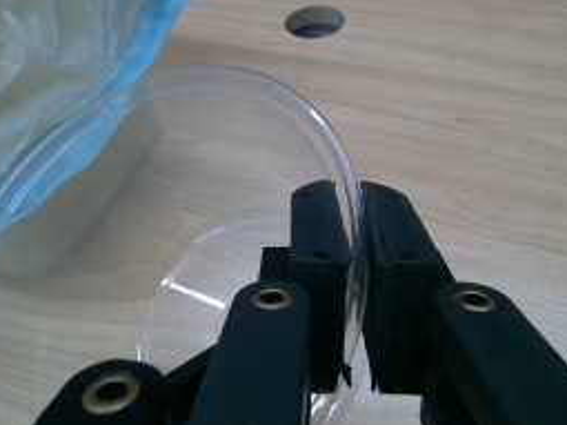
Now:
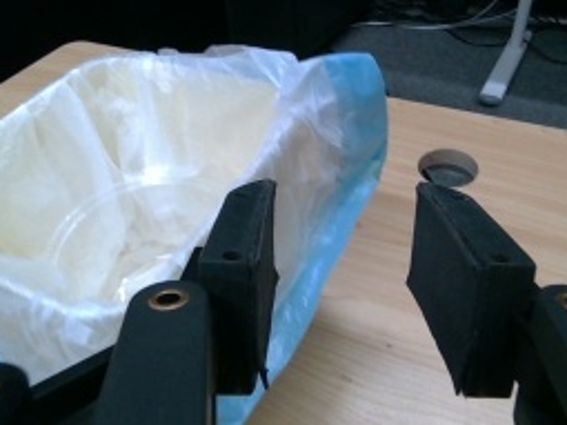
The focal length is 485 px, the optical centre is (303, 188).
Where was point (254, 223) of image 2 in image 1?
on the gripper
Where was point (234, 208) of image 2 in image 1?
on the gripper
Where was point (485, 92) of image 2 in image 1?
hidden
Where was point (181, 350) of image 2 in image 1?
on the gripper
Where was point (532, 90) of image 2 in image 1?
hidden
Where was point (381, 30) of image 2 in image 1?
out of view
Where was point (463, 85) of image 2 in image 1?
hidden
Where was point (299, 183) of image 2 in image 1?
out of view
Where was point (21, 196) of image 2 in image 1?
out of view
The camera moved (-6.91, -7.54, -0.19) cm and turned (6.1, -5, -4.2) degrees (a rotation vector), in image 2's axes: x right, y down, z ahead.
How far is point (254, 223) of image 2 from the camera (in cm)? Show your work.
Same point in image 1: it moves with the camera, so can't triangulate
Estimated depth ≈ 8.3 cm
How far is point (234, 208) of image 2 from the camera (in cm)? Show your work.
Same point in image 1: it moves with the camera, so can't triangulate
Estimated depth ≈ 8.9 cm
